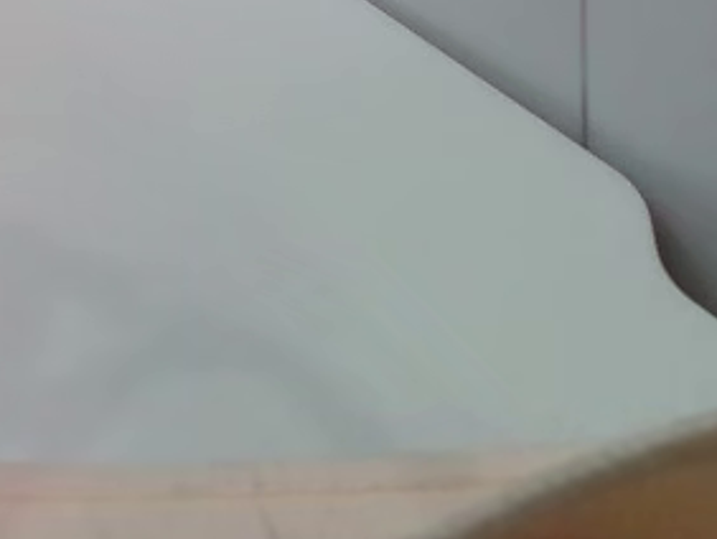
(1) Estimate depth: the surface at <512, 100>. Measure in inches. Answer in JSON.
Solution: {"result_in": 21.7}
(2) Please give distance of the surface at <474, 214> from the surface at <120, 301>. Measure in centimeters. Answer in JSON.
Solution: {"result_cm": 11.5}
